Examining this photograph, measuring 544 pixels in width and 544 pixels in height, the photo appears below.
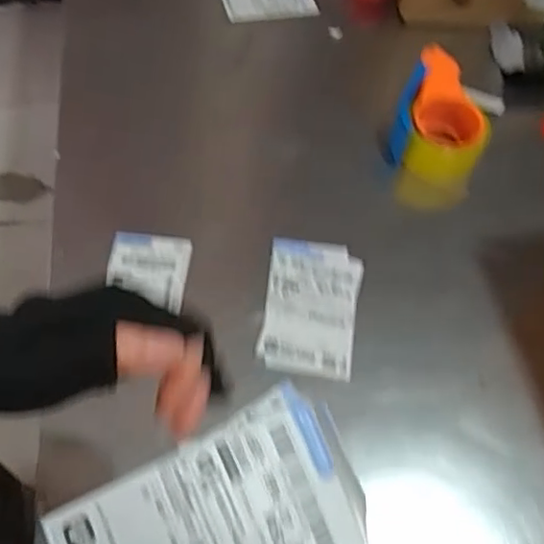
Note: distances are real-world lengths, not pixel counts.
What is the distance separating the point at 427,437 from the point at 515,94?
50.5 cm

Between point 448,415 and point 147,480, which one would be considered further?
point 448,415

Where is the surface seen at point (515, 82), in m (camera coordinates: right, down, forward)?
(0.319, -0.248, 0.790)

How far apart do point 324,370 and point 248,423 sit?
0.271 m

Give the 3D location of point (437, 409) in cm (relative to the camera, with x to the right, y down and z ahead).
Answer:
(14.6, 12.1, 54.2)

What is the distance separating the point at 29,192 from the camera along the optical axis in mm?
1594

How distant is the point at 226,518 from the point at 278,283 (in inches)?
13.73

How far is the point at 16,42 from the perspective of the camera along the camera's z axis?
185.6 centimetres

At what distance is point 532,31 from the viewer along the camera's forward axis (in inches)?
31.53

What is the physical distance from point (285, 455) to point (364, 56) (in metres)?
0.625

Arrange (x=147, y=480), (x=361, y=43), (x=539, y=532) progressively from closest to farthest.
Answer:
(x=147, y=480) < (x=539, y=532) < (x=361, y=43)

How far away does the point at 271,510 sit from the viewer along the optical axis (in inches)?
10.47

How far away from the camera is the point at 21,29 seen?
1.884 metres

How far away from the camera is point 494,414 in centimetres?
53.0

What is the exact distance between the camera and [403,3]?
2.709ft

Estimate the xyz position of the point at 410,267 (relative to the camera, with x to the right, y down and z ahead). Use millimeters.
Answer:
(147, -6, 649)

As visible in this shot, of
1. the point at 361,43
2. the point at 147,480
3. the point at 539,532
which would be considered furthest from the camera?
the point at 361,43

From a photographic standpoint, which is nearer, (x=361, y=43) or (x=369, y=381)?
(x=369, y=381)

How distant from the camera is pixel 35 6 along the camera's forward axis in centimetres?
190.7

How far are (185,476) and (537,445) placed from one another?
0.368 meters

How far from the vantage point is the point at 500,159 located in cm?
76.0

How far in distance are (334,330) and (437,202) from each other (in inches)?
8.39

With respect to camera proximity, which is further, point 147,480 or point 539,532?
point 539,532
